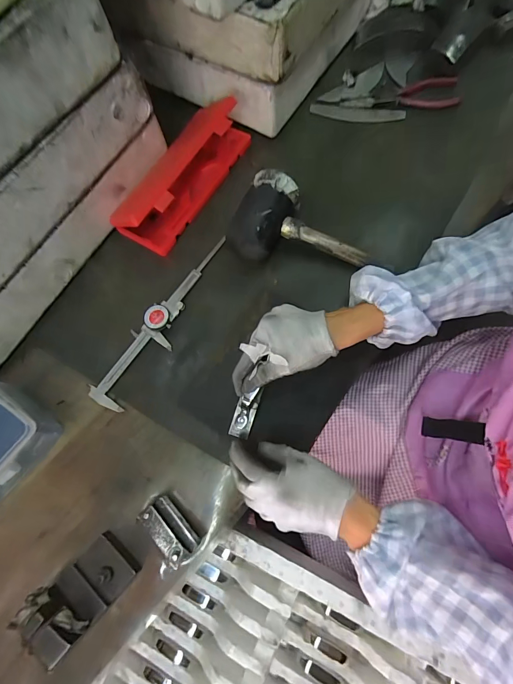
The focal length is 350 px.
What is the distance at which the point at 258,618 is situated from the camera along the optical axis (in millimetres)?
452

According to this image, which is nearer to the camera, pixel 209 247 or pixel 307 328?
pixel 307 328

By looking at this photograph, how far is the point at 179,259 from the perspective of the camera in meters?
0.54

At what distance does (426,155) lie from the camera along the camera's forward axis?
0.57 meters

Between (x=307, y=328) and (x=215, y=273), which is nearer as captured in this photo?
(x=307, y=328)

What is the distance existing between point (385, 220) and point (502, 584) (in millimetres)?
497

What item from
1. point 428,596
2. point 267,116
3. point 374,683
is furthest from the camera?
point 267,116

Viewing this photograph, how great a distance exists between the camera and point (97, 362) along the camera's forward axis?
49.9 centimetres

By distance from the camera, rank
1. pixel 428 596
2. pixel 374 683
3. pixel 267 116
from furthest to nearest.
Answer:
pixel 267 116 → pixel 374 683 → pixel 428 596

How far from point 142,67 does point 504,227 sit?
0.63 metres

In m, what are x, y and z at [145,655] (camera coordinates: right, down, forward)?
(-0.150, 0.423, 0.465)

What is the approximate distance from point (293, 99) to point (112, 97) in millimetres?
285

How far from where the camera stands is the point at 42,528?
0.45 m

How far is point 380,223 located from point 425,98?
23.4 cm

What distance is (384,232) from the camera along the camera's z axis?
57.8 centimetres

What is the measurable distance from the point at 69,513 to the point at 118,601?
0.12 meters

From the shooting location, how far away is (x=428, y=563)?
30.1cm

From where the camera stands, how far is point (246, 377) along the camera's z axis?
0.38 metres

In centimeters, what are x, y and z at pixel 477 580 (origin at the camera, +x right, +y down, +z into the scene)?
(18.4, 19.9, 28.8)

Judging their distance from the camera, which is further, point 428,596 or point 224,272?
point 224,272

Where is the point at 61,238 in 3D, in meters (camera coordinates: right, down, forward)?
(-0.273, -0.145, 0.484)

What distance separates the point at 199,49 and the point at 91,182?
0.855 feet

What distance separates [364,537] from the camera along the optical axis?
33.3cm
